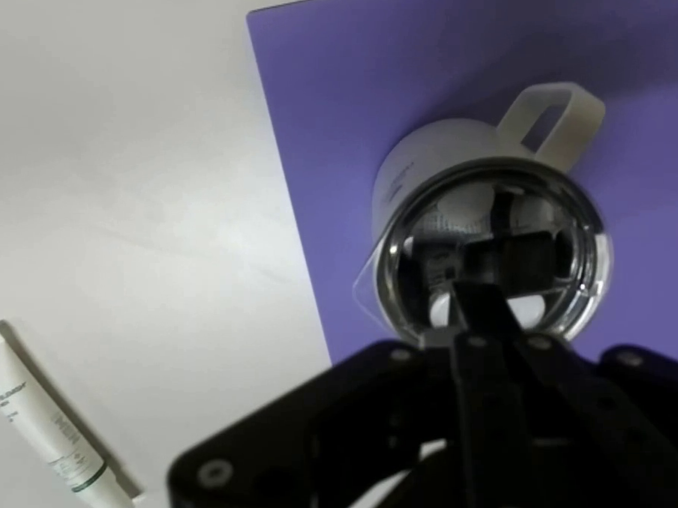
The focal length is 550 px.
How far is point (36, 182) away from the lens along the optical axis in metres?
0.294

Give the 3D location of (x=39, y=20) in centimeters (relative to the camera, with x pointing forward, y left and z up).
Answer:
(26.5, 13.7, 10.8)

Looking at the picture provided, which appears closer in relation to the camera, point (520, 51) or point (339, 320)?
point (520, 51)

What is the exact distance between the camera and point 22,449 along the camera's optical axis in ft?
1.174

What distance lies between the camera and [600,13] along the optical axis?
0.821ft

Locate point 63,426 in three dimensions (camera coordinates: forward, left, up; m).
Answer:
(0.337, 0.162, -0.102)

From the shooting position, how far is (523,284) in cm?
19.8

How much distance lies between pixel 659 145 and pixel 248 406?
27.3 centimetres

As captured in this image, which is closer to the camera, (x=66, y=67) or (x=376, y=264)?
(x=376, y=264)

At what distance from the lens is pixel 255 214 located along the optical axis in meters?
0.294

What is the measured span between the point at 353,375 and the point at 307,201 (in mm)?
186

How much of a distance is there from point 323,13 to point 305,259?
0.406 ft

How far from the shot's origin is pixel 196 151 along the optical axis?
0.284 meters

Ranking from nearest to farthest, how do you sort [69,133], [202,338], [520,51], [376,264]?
[376,264] → [520,51] → [69,133] → [202,338]

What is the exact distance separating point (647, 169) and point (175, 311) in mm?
267

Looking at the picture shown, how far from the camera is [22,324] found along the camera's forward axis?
32.5cm

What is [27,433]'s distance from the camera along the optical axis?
1.086 ft

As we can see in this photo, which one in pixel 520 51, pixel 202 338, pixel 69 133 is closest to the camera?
pixel 520 51

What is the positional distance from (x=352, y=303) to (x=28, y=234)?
176mm

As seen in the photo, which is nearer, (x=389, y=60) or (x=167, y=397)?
(x=389, y=60)

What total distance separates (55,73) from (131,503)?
0.261 m

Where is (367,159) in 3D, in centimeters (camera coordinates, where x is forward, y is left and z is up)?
(28.0, -1.5, 4.8)

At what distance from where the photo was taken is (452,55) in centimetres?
26.0
